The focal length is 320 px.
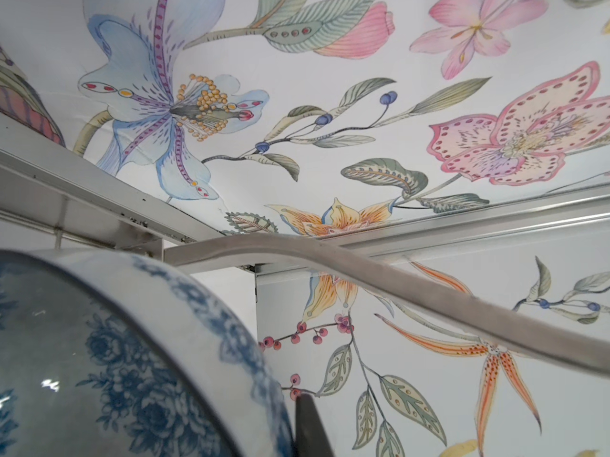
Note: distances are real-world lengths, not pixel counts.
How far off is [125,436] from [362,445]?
14.47 inches

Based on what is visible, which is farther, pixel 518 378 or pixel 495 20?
pixel 518 378

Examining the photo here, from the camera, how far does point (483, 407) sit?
1.265ft

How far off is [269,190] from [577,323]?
0.37 m

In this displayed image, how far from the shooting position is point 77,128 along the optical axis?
20.1 cm

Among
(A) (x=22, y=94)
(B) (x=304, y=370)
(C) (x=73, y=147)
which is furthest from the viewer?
(B) (x=304, y=370)

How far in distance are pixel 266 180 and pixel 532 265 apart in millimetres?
337

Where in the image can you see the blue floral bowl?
[109,392]

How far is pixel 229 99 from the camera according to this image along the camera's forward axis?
21.6 cm

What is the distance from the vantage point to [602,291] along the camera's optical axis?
38.6 centimetres

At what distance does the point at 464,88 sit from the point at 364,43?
0.09 metres

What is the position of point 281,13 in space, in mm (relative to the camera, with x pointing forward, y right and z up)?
(166, -13, 105)

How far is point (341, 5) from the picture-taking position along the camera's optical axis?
0.547ft

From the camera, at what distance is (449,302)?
4.41 inches

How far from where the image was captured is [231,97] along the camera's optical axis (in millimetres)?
214

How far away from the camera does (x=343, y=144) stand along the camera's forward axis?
27.8cm

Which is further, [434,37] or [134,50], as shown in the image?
[434,37]

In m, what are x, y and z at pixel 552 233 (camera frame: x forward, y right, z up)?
(0.413, 0.295, -0.005)
